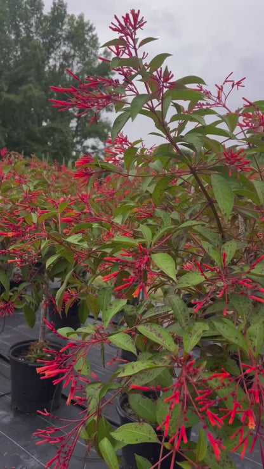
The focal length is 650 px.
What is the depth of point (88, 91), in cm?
140.7
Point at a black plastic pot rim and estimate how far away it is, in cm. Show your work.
Position in the image: (23, 346)
Edge pixels: (7, 354), (61, 348)
Apparent span = √((61 − 7)² + (354 − 348)²) = 54 px
Real span ≈ 25.4 cm
Depth = focal length × real span / apparent span = 650 × 25.4 / 54 = 305.7 cm
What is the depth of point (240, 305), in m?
1.47
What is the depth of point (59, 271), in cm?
241.3
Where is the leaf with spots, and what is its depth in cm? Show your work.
Position in the image: (136, 433)
Edge pixels: (111, 433), (156, 435)
Apparent span = √((156 − 111)² + (435 − 433)²) = 45 px
Real span ≈ 9.9 cm
Depth = focal length × real span / apparent span = 650 × 9.9 / 45 = 143.0 cm
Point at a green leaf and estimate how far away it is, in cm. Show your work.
Position in the image: (141, 367)
Edge pixels: (119, 371), (167, 363)
Apparent span = √((167 − 119)² + (371 − 363)²) = 49 px
Real span ≈ 10.3 cm
Depth = focal length × real span / apparent span = 650 × 10.3 / 49 = 136.6 cm
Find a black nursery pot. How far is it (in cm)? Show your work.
Position in the image: (31, 383)
Edge pixels: (15, 343), (42, 410)
Apparent span = √((42 − 15)² + (410 − 343)²) = 72 px
Real span ≈ 31.6 cm
Depth = focal length × real span / apparent span = 650 × 31.6 / 72 = 285.3 cm
